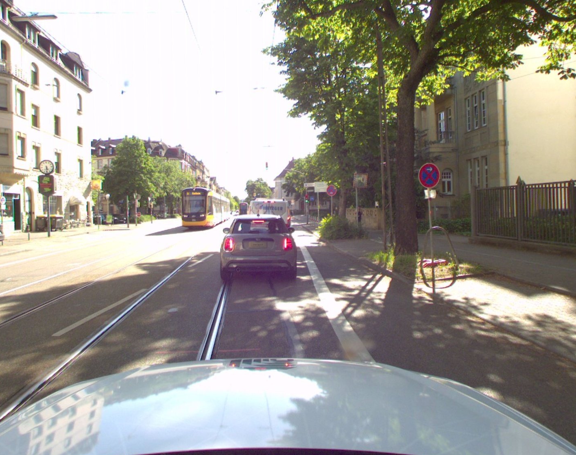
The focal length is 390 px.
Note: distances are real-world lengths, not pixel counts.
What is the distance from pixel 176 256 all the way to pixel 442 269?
8.29 metres

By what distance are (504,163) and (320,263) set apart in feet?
55.5

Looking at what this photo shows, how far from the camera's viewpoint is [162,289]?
7.69 m

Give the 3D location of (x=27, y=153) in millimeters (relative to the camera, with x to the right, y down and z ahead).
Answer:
(-19615, -5459, 27730)

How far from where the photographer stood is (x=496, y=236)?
14.5 m

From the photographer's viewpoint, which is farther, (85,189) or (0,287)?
(85,189)

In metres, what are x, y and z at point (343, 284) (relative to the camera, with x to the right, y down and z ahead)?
(1.13, 1.16, 8.51)

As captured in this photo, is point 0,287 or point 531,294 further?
point 0,287

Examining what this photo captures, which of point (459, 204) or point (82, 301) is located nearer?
point (82, 301)

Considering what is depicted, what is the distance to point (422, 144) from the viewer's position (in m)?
29.6

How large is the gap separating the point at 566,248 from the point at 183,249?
12389mm

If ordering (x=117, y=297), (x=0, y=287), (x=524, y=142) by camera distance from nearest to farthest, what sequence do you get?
(x=117, y=297)
(x=0, y=287)
(x=524, y=142)

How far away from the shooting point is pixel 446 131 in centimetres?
2934

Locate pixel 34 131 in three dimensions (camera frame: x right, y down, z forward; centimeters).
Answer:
(-2115, -783, 3075)

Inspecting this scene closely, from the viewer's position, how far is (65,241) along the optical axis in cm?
2332

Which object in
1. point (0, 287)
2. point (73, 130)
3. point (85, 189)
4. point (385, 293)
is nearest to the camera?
point (385, 293)

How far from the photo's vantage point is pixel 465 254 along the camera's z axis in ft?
39.7

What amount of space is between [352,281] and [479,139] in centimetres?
2059

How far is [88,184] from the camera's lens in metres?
41.7

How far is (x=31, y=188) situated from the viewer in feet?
99.2

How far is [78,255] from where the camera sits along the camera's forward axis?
47.9 ft

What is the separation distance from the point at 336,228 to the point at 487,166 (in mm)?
11306

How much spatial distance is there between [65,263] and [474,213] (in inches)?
572
